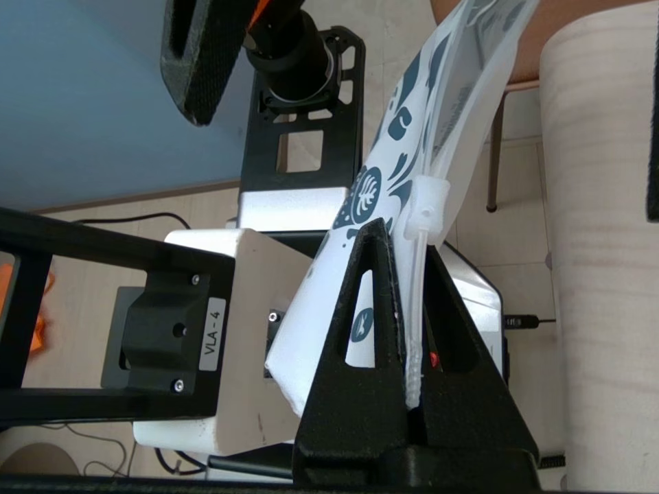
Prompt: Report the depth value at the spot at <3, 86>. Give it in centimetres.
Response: 98.1

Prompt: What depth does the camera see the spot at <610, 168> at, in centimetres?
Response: 27.6

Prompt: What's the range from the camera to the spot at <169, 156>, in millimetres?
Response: 1297

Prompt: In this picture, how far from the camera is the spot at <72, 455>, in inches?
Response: 56.1

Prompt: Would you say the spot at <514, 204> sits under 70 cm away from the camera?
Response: no

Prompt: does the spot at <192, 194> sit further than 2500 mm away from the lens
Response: no

